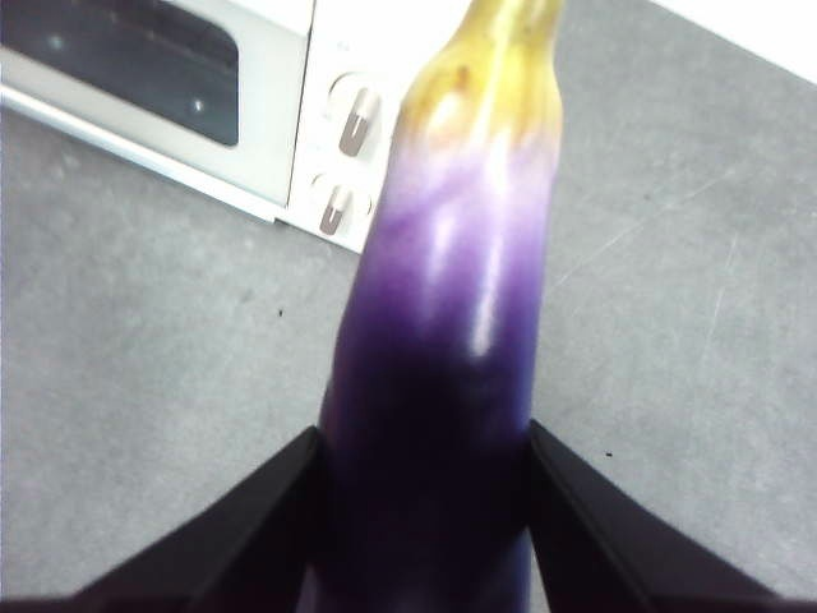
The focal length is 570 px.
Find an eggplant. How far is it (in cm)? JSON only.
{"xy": [449, 287], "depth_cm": 9.5}
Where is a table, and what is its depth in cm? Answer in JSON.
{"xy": [129, 332], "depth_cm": 35.4}
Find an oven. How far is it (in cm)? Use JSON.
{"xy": [275, 107], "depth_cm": 30.1}
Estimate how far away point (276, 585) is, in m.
0.091
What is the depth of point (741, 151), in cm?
60.4
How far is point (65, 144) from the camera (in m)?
0.392
